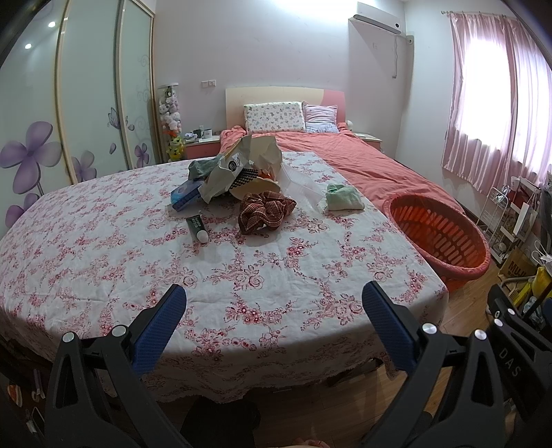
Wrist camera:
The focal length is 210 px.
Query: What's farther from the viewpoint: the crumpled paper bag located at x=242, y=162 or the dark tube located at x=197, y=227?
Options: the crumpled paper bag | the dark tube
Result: the crumpled paper bag
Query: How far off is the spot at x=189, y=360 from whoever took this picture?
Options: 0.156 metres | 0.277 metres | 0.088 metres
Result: 0.156 metres
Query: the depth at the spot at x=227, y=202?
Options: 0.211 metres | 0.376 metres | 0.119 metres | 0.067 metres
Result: 0.376 metres
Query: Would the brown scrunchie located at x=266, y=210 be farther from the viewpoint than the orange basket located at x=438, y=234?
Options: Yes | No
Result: No
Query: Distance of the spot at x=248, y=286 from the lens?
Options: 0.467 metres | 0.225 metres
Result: 0.225 metres
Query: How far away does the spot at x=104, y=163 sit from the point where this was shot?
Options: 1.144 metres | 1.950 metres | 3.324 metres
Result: 1.144 metres
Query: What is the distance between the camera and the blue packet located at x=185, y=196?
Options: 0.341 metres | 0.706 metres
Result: 0.341 metres
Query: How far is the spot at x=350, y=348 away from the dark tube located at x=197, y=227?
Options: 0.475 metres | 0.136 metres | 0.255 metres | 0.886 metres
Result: 0.255 metres
